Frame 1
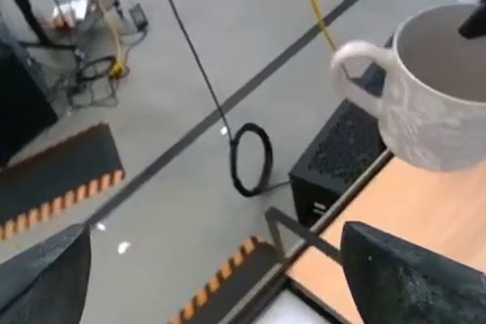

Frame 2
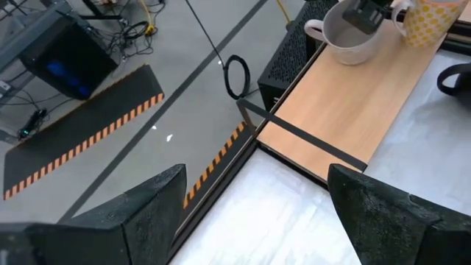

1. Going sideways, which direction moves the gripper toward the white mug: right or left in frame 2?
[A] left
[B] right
[B]
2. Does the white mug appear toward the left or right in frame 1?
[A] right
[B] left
[A]
